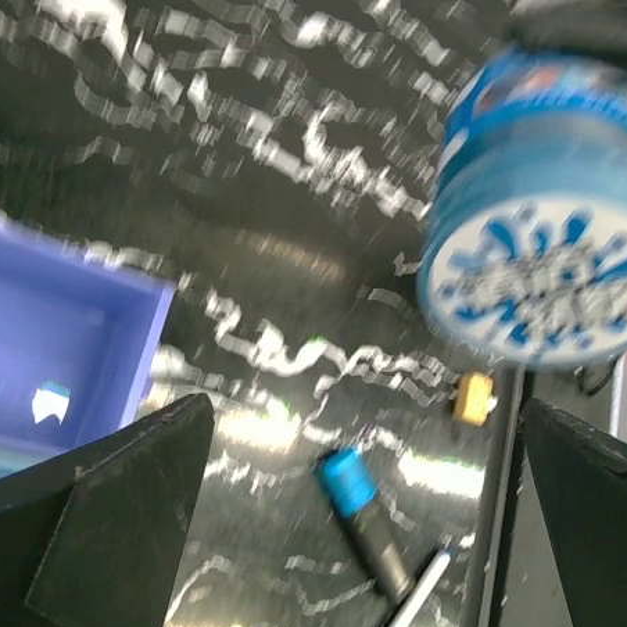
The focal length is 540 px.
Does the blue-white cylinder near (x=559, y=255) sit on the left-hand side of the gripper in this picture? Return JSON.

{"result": false}

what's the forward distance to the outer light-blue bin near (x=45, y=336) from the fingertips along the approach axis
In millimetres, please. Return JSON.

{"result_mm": 81}

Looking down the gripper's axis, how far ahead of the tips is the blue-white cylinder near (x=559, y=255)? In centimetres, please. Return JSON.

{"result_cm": 1.2}

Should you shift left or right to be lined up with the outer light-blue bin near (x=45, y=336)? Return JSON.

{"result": "left"}

